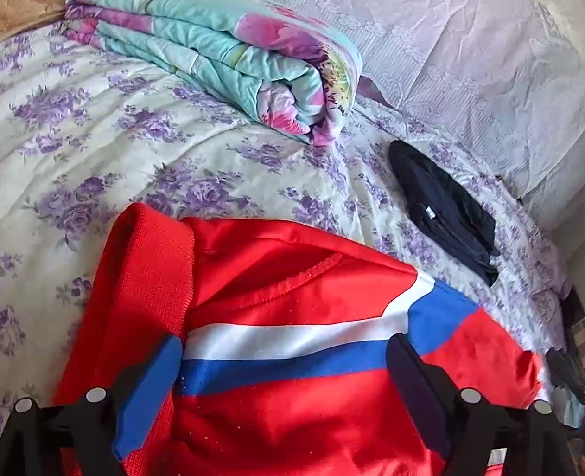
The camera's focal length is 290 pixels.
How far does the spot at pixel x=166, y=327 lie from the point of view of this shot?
10.6 centimeters
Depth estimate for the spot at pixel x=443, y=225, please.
38.2 centimeters
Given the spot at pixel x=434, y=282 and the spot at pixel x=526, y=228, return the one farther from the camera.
the spot at pixel x=526, y=228
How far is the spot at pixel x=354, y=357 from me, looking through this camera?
14.8 centimeters
